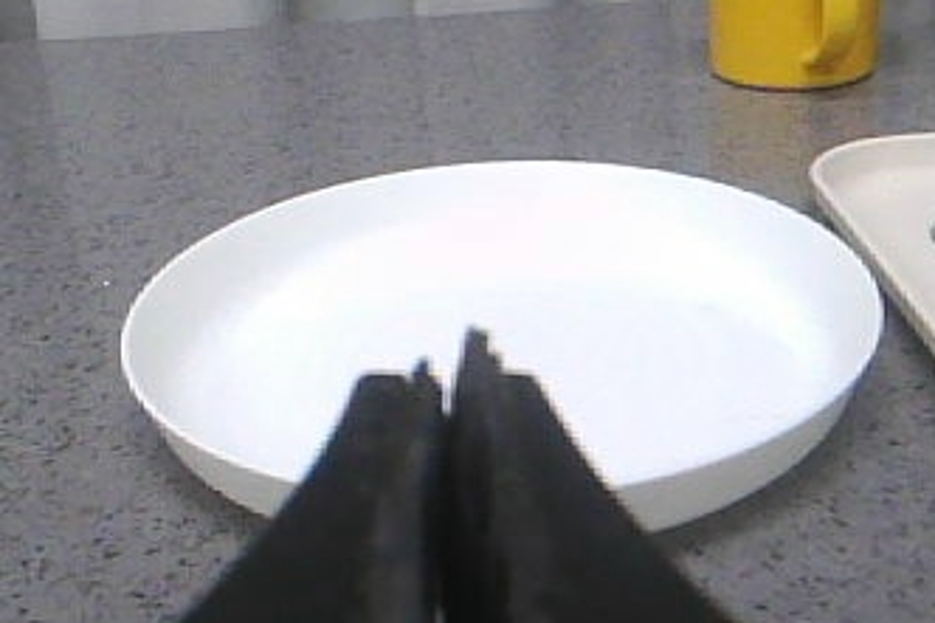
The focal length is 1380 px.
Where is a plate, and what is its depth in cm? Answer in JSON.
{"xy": [697, 325], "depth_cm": 36.4}
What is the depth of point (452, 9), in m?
0.726
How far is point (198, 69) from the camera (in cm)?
65.5
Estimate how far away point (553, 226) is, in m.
0.424
